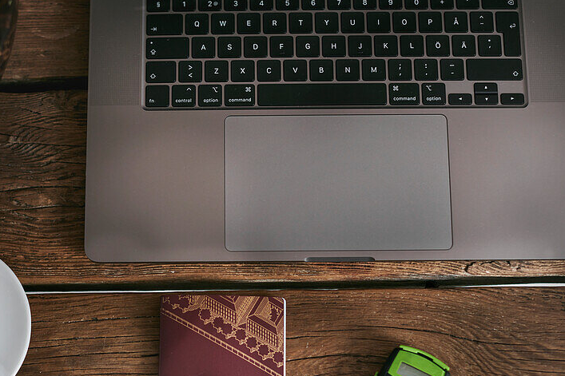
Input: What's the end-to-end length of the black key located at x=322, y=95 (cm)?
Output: 9.1 centimeters.
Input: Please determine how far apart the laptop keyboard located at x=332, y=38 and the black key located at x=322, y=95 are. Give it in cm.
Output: 4.2 centimeters.
